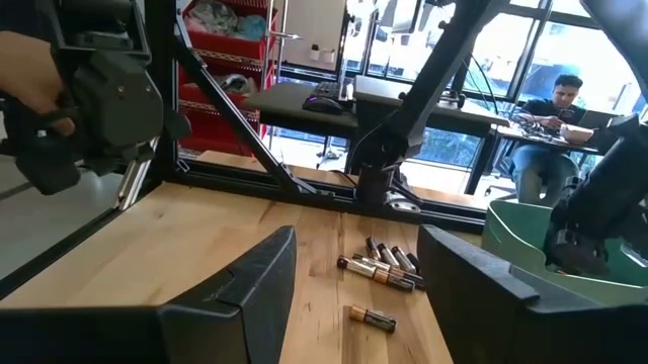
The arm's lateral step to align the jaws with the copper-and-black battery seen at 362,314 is 1 inch right.
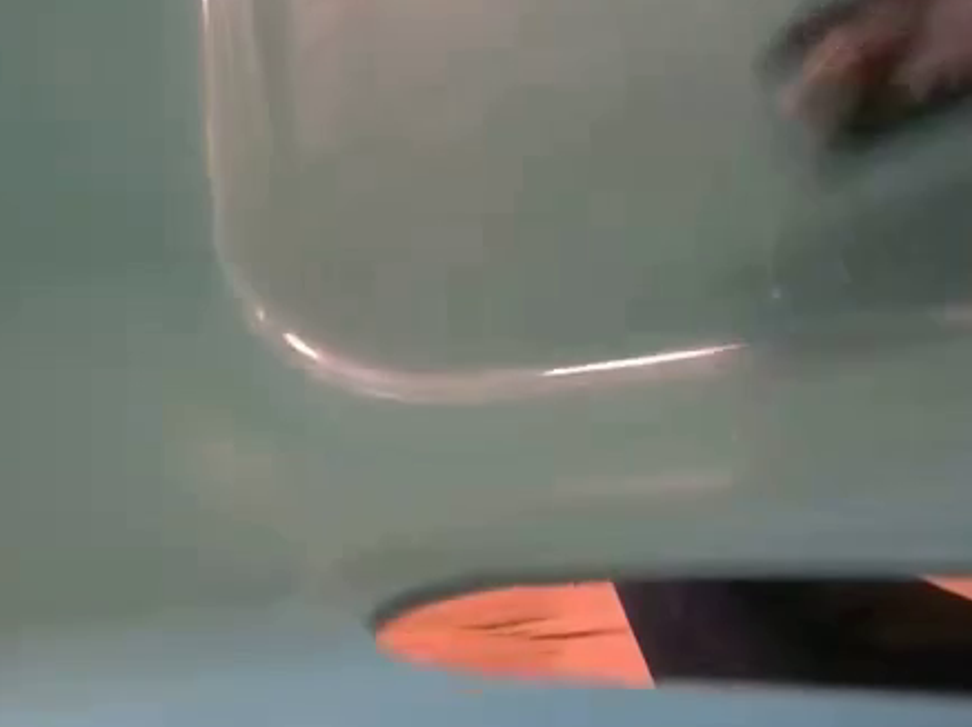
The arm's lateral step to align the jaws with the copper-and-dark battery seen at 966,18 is 3 inches right.
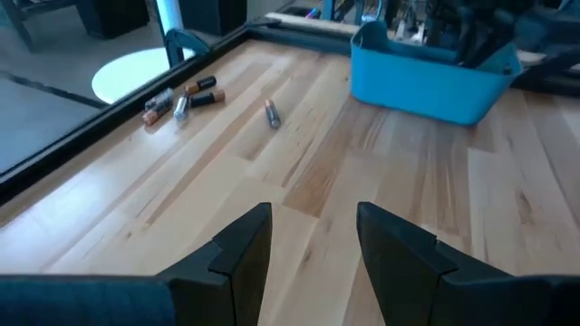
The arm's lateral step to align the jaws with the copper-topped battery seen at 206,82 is 5 inches left.
